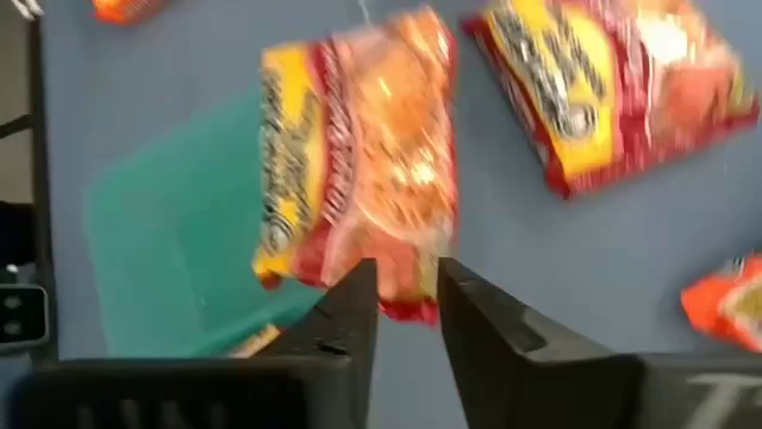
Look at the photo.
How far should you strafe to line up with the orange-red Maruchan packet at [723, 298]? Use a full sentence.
The horizontal offset in the image from the tool tip to the orange-red Maruchan packet at [723, 298] is 16.4 cm to the right.
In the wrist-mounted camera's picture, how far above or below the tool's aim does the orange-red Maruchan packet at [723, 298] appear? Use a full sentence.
According to the wrist camera, the orange-red Maruchan packet at [723, 298] sits relative to the claw's center line at 5.3 cm down.
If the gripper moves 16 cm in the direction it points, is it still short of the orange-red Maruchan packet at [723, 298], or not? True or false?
False
